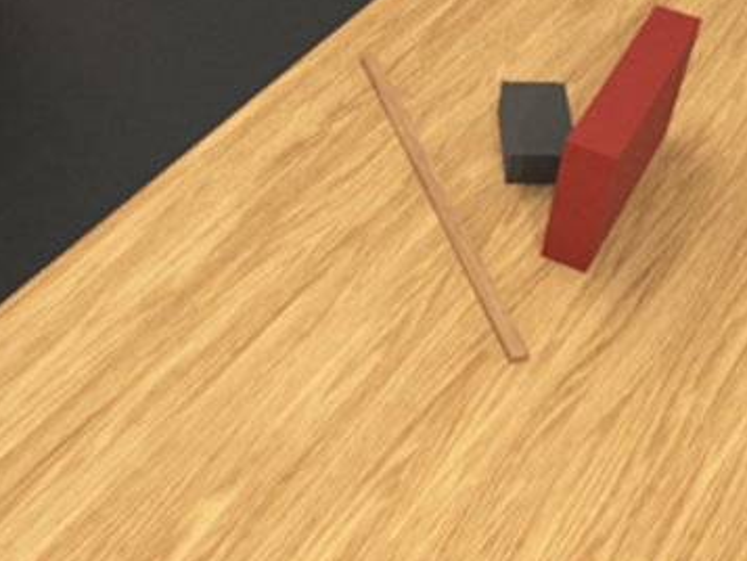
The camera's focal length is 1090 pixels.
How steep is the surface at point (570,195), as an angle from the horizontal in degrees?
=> 90
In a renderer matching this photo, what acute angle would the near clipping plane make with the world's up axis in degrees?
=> 47
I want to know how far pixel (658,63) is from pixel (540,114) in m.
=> 0.091
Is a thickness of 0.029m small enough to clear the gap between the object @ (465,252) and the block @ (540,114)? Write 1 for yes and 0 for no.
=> 1
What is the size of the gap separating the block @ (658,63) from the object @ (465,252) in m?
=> 0.038
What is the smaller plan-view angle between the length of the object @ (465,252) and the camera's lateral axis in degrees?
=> 72
